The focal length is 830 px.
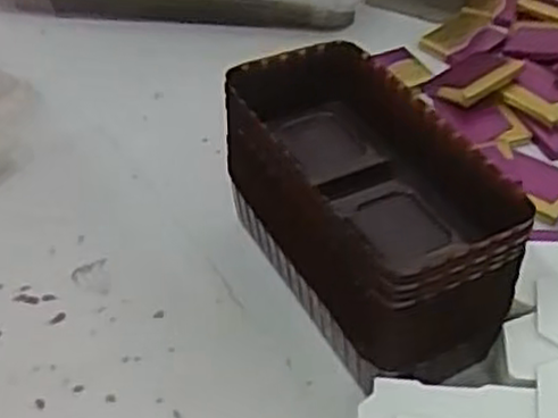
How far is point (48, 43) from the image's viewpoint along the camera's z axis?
436 millimetres

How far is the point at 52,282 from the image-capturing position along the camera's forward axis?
0.32 meters

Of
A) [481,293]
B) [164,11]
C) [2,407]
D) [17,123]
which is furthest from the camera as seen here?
[164,11]

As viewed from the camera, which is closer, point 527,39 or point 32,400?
point 32,400

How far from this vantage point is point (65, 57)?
42.5cm

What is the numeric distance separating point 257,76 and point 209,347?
0.10 m

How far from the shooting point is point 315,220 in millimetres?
265

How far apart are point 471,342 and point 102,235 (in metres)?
0.15

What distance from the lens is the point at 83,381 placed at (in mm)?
290

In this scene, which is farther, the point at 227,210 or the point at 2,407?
the point at 227,210

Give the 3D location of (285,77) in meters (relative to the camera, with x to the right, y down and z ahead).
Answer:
(0.003, -0.049, 0.312)

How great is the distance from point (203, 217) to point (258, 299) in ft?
0.16

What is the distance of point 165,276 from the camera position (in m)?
0.32

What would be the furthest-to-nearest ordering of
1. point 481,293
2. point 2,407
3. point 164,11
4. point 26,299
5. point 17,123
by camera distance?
point 164,11, point 17,123, point 26,299, point 2,407, point 481,293

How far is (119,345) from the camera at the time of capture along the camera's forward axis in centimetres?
29.9

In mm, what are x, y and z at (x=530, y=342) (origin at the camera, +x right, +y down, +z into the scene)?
(83, 44, 271)

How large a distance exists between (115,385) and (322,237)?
0.09 metres

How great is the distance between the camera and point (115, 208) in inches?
13.75

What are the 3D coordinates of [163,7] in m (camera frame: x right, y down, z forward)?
(-0.061, -0.106, 0.440)

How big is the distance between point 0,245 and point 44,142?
0.210ft

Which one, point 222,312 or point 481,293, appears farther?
point 222,312

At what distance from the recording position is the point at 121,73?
41.8 centimetres
